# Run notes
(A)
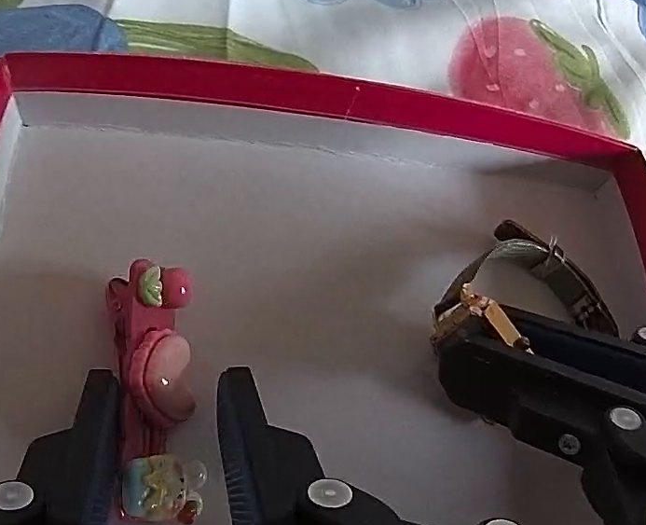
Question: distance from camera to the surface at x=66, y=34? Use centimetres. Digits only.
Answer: 18.0

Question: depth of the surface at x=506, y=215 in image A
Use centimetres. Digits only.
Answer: 17.9

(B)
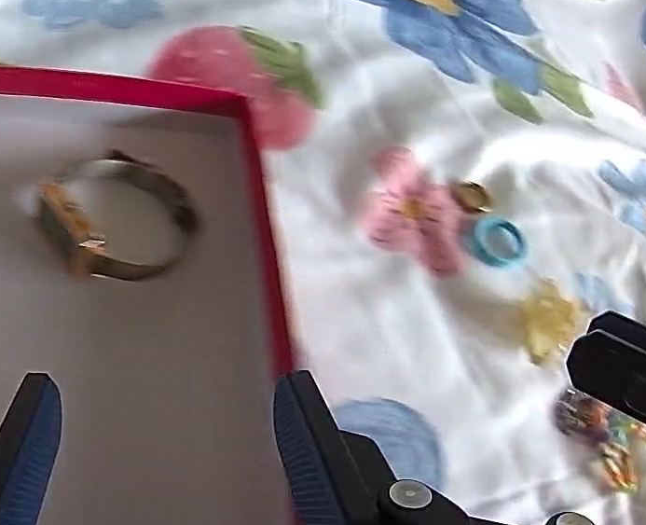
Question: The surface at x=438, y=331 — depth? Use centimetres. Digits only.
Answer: 28.2

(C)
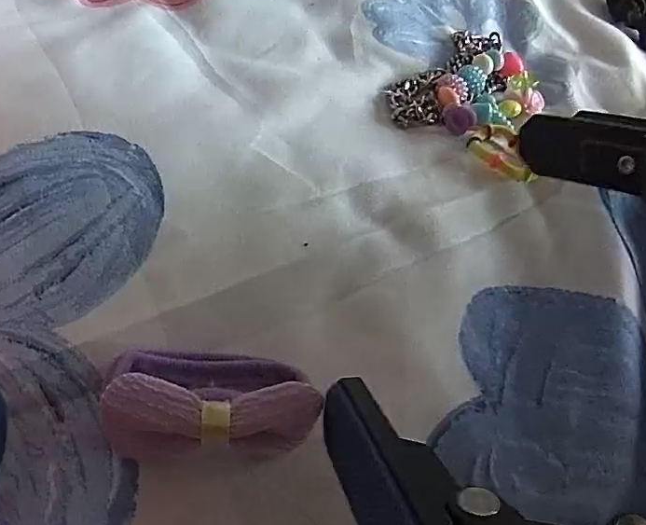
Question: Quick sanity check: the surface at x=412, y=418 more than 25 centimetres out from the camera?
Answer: no

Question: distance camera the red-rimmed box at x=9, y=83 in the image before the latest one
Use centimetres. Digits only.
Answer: 21.5

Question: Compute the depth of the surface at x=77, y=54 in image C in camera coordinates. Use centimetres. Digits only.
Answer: 19.5

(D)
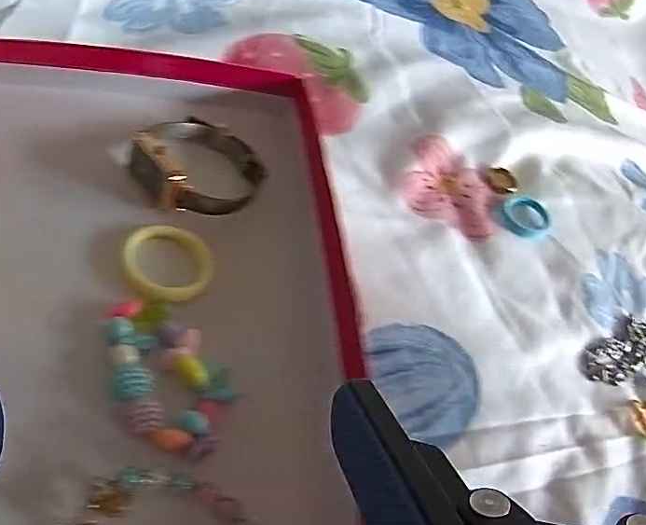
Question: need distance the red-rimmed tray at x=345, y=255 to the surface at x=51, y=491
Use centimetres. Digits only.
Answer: 14.2

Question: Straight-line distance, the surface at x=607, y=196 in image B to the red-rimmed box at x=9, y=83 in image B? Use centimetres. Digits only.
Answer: 44.9

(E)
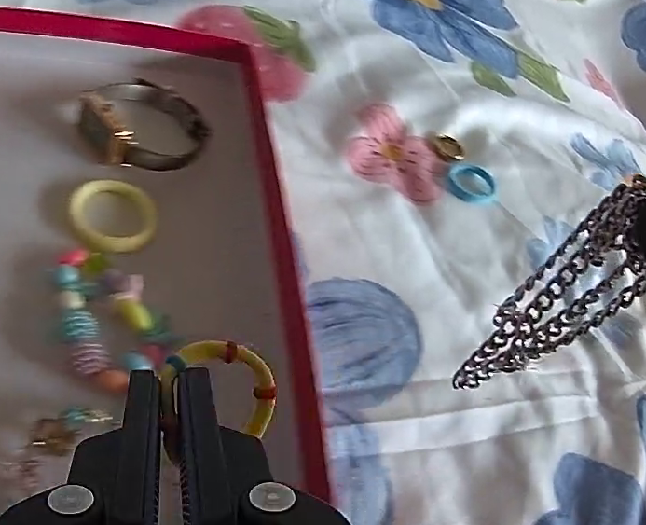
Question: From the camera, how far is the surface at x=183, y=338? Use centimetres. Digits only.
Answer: 21.3

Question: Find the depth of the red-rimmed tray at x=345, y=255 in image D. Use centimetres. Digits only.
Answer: 23.2

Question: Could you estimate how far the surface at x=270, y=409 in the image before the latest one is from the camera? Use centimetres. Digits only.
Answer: 21.0

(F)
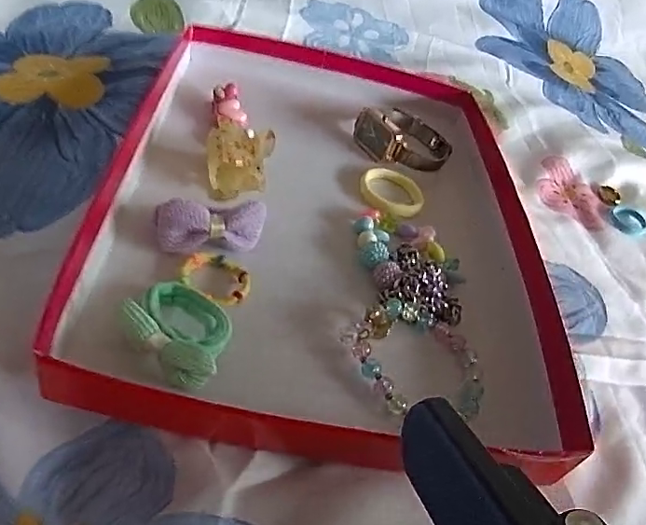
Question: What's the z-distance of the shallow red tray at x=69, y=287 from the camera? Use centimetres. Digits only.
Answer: 19.7

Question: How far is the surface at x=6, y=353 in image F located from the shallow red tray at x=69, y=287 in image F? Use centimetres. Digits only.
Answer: 4.2

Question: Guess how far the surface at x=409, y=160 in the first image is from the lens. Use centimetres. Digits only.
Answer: 17.5

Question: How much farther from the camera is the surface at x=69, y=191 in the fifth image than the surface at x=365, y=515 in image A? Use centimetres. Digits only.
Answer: 15.5

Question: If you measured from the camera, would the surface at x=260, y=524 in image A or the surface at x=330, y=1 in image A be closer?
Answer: surface at x=260, y=524 in image A

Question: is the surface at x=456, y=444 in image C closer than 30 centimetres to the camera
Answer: yes

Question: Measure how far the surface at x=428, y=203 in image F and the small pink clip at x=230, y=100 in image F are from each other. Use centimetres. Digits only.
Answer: 13.2

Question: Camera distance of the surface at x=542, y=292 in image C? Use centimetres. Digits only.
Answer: 17.5

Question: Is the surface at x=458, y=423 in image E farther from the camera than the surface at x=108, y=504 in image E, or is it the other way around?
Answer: surface at x=458, y=423 in image E

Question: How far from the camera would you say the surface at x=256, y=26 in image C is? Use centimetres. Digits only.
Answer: 23.2

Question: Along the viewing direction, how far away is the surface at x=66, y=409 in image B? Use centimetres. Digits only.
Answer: 17.3

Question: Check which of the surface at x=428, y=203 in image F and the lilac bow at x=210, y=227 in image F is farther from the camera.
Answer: surface at x=428, y=203 in image F

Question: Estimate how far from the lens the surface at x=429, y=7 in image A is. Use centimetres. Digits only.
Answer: 26.7

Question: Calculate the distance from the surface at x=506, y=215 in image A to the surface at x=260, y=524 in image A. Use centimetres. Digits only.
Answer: 13.3

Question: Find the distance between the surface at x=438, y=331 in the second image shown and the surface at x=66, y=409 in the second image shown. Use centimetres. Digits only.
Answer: 17.9

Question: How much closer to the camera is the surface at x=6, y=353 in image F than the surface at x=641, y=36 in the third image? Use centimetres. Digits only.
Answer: 10.3

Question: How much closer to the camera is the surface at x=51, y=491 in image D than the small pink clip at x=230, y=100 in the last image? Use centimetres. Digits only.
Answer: 17.0

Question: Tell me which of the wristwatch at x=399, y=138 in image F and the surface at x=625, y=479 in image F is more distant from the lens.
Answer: wristwatch at x=399, y=138 in image F

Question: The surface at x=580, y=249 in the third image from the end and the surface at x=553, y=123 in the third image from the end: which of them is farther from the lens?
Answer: surface at x=553, y=123 in the third image from the end

